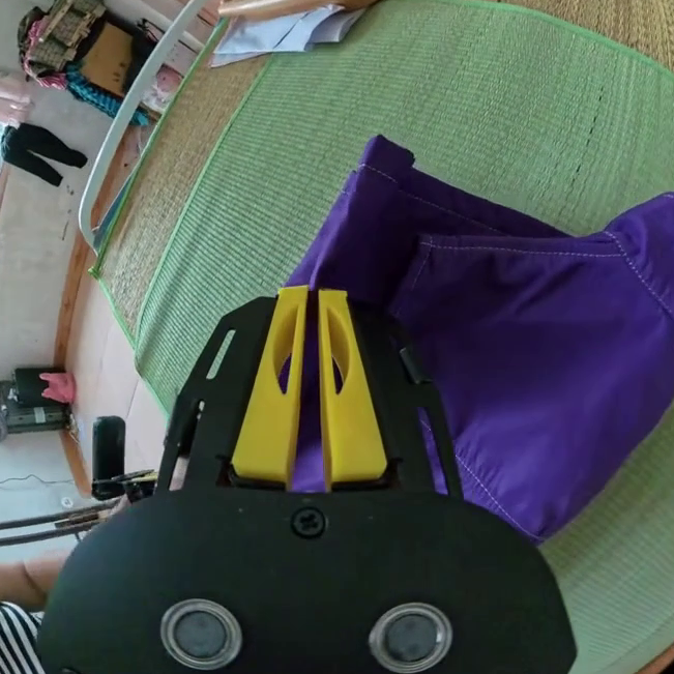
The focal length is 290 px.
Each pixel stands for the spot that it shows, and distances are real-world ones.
Going straight from point x=139, y=338 to point x=274, y=145 covers 51 cm.
From the viewpoint of this photo, point x=259, y=192 is 45 cm away.
Taking depth into account, point x=236, y=257 and point x=216, y=152 are 27 cm apart.
The z-distance from the camera to point x=274, y=145 is 44 cm.
Between point x=478, y=101 and point x=240, y=123, the one lying at greater depth is point x=240, y=123.
By my estimate, point x=139, y=338 is 58 cm from the camera.
